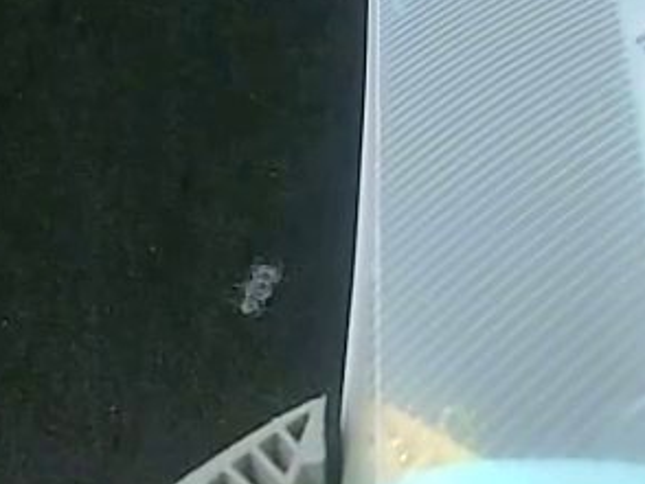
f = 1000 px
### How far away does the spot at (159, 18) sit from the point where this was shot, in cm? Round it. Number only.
26

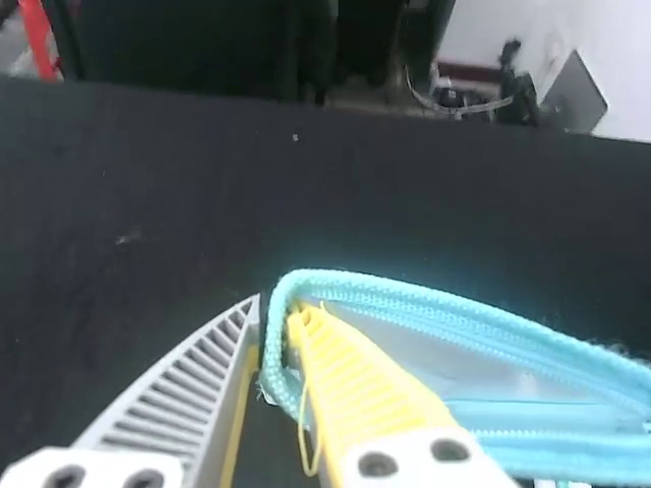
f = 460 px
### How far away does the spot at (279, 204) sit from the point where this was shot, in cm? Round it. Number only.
42

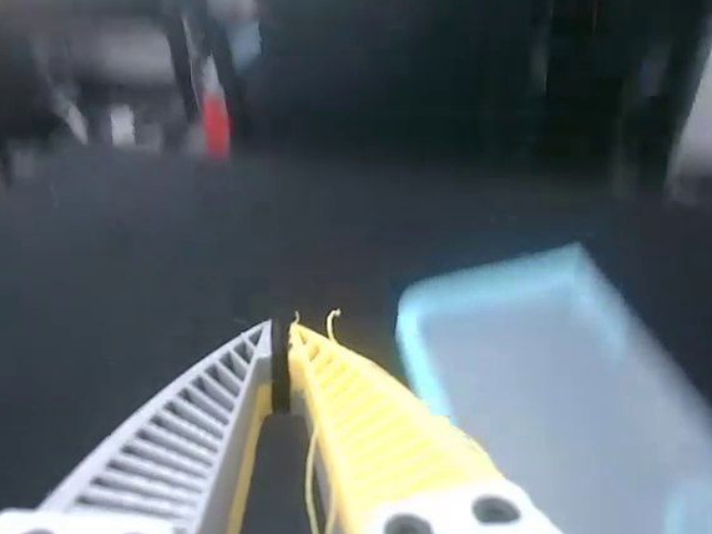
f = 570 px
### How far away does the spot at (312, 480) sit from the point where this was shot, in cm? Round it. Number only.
30

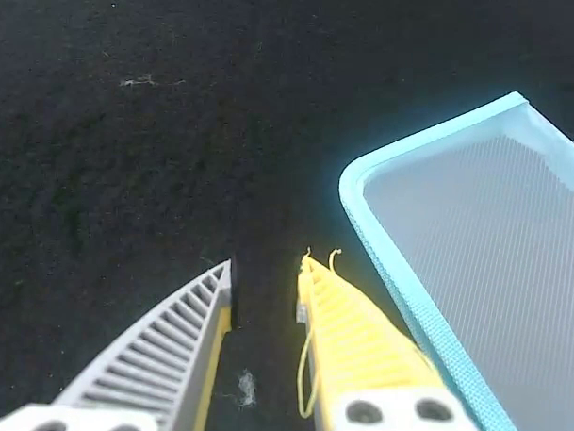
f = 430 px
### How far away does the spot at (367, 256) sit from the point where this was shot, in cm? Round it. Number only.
22

